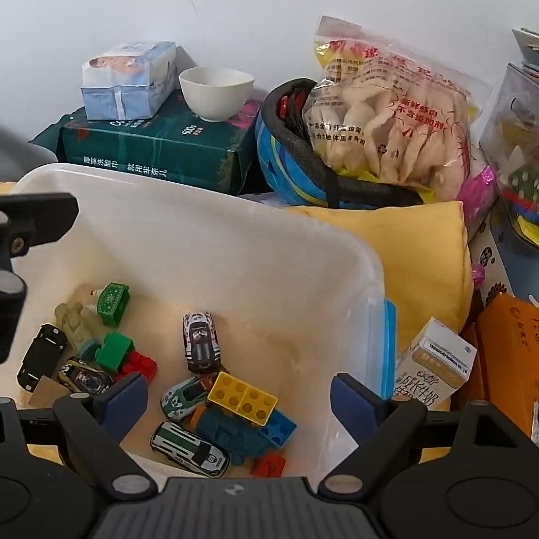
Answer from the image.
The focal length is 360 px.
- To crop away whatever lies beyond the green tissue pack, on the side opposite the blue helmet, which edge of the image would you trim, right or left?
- left
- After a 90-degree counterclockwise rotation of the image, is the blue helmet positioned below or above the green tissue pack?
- above
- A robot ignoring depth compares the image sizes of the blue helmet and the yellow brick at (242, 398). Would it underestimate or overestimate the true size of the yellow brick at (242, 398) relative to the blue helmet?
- overestimate
